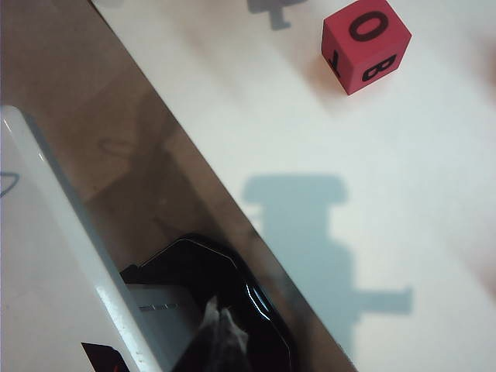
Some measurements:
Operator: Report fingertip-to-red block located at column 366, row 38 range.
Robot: Approx. 25.8 centimetres.
